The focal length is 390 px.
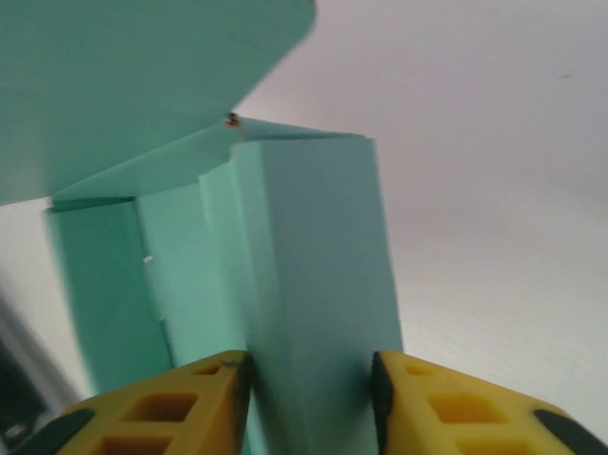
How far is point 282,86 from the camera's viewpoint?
342 millimetres

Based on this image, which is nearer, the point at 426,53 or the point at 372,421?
the point at 372,421

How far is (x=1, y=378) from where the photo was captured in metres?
0.452

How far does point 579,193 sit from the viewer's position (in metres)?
0.218

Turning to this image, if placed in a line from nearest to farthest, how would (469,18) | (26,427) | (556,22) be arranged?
(556,22)
(469,18)
(26,427)

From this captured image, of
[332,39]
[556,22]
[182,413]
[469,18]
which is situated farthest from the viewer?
[332,39]

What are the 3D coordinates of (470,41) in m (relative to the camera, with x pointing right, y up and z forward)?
(0.117, 0.130, 0.265)

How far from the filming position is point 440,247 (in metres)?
0.252

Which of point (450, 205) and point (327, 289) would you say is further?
point (450, 205)

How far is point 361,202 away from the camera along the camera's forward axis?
9.8cm

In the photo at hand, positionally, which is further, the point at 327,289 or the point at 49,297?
the point at 49,297

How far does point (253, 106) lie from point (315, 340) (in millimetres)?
306

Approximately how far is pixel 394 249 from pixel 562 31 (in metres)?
0.174

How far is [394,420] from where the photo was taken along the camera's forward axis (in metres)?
0.075

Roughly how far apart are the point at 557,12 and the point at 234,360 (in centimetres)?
28.9

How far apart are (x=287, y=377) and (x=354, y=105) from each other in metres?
0.259

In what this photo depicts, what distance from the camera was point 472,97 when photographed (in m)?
0.258

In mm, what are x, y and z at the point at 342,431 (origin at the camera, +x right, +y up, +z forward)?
(9, -46, 87)

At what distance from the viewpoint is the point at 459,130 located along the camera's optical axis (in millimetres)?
258

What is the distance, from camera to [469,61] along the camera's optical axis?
26.3 centimetres

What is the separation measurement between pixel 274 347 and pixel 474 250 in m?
0.197

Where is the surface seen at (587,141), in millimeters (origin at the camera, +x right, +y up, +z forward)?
(166, 51, 221)

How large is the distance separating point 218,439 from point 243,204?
4.6 cm
